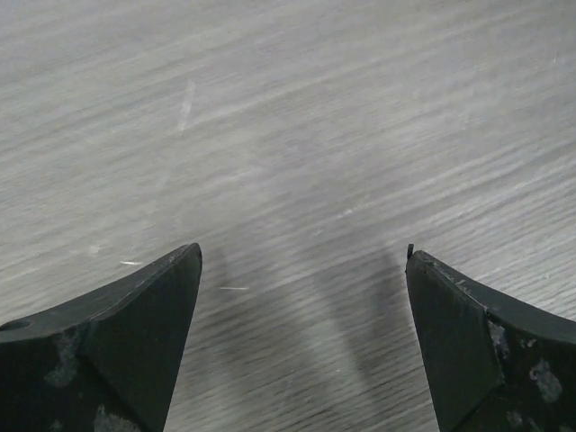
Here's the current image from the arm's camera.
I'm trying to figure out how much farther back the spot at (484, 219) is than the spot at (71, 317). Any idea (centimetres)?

The spot at (484, 219) sits 8.8 centimeters further back.

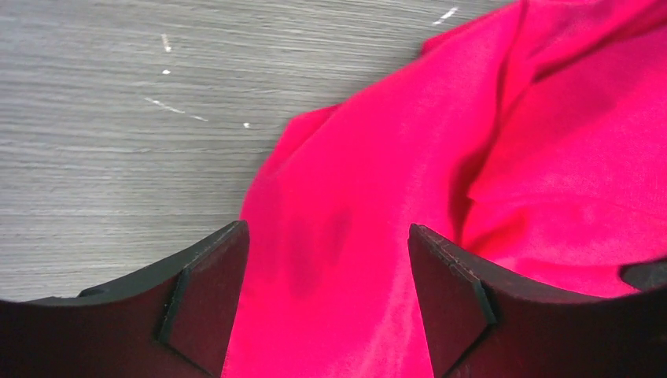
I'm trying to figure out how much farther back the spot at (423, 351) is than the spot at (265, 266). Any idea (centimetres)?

The spot at (423, 351) sits 3.3 centimeters further back.

